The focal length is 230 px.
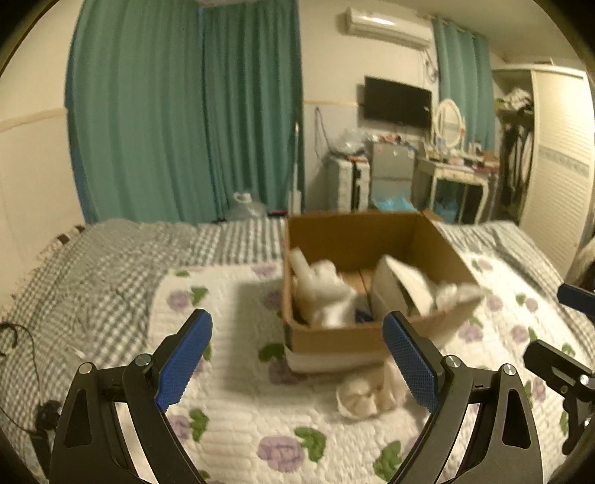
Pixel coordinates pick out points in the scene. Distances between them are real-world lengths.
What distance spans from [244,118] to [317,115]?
695 millimetres

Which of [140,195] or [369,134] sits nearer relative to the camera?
[140,195]

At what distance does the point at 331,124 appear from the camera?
1890 mm

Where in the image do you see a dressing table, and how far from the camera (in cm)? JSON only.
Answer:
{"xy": [457, 175], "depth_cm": 165.0}

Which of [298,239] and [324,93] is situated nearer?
[298,239]

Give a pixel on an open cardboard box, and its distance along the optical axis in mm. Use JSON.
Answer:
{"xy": [335, 337], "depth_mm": 183}

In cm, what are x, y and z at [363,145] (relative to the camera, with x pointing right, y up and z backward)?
(56.8, 87.4, -170.7)

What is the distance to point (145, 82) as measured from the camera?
0.844 metres

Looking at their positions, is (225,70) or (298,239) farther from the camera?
(225,70)

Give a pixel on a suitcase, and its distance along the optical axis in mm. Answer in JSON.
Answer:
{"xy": [348, 182], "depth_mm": 1747}

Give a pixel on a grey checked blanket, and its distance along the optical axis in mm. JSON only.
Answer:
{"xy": [112, 261], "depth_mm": 410}

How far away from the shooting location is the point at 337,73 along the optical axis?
163.9 cm

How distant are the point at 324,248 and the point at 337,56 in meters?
2.191

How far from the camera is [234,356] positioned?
0.268m

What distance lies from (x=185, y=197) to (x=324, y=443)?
70.00 inches

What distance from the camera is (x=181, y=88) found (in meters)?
1.275

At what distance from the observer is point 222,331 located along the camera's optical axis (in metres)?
0.296

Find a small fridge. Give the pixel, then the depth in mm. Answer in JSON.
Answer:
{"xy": [392, 168], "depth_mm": 1716}

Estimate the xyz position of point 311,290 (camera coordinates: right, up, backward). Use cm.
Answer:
(1.7, -4.5, -25.4)

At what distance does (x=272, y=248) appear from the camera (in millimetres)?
467

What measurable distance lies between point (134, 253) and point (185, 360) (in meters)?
0.502

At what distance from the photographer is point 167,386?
0.062m
